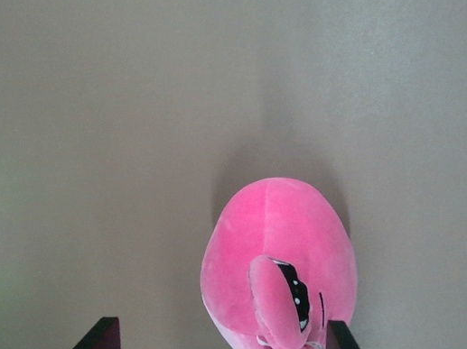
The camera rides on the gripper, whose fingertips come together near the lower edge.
> Lateral offset, tool tip to the pink toy?
1. 1.2 inches to the right 2. 1.2 inches to the left
1.
> tcp to the pink toy along the approach axis, how far
1. 5.5 inches 2. 1.2 inches 3. 12.1 inches 4. 2.5 inches
4.
